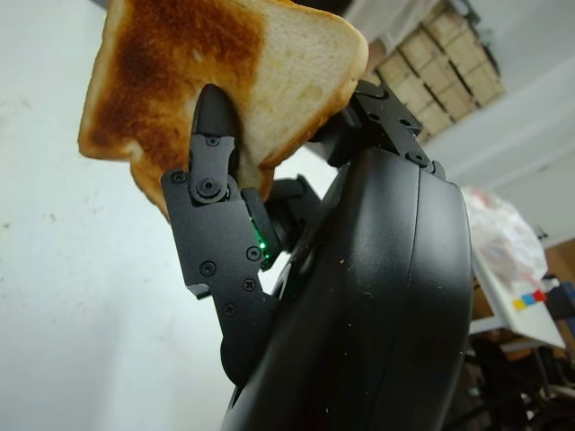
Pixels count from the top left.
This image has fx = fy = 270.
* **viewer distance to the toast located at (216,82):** 9.1 centimeters
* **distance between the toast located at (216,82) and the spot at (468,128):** 356.2 centimeters
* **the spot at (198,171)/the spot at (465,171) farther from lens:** the spot at (465,171)
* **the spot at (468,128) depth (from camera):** 287.5 centimeters
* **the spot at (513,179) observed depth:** 308.4 centimeters
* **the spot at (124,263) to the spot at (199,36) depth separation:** 13.2 centimeters
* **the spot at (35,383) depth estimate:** 15.5 centimeters
